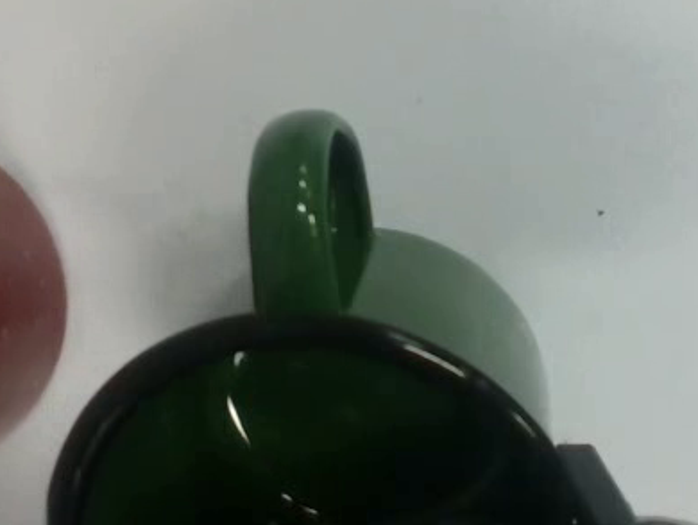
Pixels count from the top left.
### Can you estimate how far the spot at pixel (122, 258) is from the spot at pixel (256, 113) in m?
I'd say 0.052 metres.

### How far from the camera would you say the spot at pixel (122, 258) is in m?
Around 0.287 metres.

### For this image, determine the depth of the spot at pixel (170, 162). Report lengths in m.
0.283 metres, roughly.

### Hey, which is nearer the camera, the spot at pixel (58, 405) or the spot at pixel (115, 396)?
Looks like the spot at pixel (115, 396).

### If you stretched a string from the spot at pixel (115, 396) straight to the spot at pixel (102, 126), how long would it be in m?
approx 0.134 metres

### Any idea how far the spot at pixel (235, 337) is from the spot at pixel (170, 162) in m?
Roughly 0.131 metres in a straight line.

